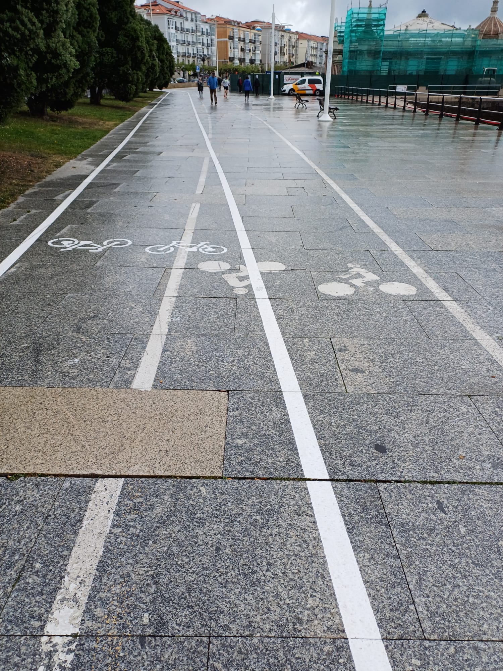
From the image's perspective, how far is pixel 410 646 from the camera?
2.30 meters

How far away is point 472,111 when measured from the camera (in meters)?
31.7

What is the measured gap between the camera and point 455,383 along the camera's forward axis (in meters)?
4.25

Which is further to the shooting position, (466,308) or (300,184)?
(300,184)

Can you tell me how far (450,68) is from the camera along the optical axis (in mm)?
49781

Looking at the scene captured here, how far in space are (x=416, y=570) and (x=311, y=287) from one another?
3.83 metres

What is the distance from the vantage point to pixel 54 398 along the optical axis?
3.96 meters

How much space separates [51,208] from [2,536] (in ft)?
25.0

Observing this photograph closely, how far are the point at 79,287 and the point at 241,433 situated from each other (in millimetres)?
3270

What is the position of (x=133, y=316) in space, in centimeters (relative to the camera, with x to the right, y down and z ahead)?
(-116, -19, 533)

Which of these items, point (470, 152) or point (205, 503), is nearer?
point (205, 503)

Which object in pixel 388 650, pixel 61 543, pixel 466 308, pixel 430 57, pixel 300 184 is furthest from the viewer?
pixel 430 57

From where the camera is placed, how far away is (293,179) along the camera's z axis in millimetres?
12242

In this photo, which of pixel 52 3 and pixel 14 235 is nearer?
pixel 14 235

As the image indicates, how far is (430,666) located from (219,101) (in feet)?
156

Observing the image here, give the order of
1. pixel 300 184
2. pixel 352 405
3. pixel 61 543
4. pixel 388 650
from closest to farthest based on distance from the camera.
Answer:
1. pixel 388 650
2. pixel 61 543
3. pixel 352 405
4. pixel 300 184

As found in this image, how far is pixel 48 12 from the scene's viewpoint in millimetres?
15086

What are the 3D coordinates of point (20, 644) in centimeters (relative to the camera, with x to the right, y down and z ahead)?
(-97, 130, 228)

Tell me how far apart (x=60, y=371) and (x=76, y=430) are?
0.91 meters

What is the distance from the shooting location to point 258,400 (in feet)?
13.0

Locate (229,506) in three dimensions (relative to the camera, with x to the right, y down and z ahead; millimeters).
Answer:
(-121, 944, 2998)

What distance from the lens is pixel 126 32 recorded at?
28.1m

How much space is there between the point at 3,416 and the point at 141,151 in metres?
14.0
